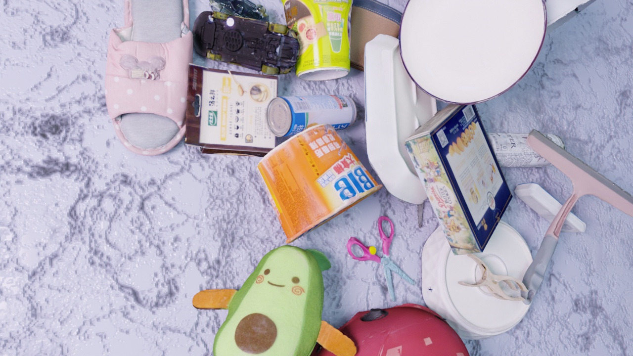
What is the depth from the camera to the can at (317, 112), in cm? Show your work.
Opposite edges: (266, 118), (357, 110)
True size across the view ≈ 12.9 cm
Size in the image = √((357 - 266)² + (118 - 110)²) = 91 px
Focal length ≈ 450 px
Depth = focal length · true size / size in the image = 450 · 12.9 / 91 = 63.8 cm
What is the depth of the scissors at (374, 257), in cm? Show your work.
Opposite edges: (347, 243), (395, 301)
True size across the view ≈ 11.6 cm
Size in the image = √((395 - 347)² + (301 - 243)²) = 75 px
Depth = focal length · true size / size in the image = 450 · 11.6 / 75 = 69.6 cm
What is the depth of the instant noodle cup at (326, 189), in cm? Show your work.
Opposite edges: (286, 241), (382, 184)
True size across the view ≈ 15.1 cm
Size in the image = √((382 - 286)² + (241 - 184)²) = 112 px
Depth = focal length · true size / size in the image = 450 · 15.1 / 112 = 60.7 cm
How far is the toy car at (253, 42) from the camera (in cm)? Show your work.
Opposite edges: (192, 31), (299, 52)
True size across the view ≈ 15.3 cm
Size in the image = √((299 - 192)² + (52 - 31)²) = 109 px
Depth = focal length · true size / size in the image = 450 · 15.3 / 109 = 63.2 cm
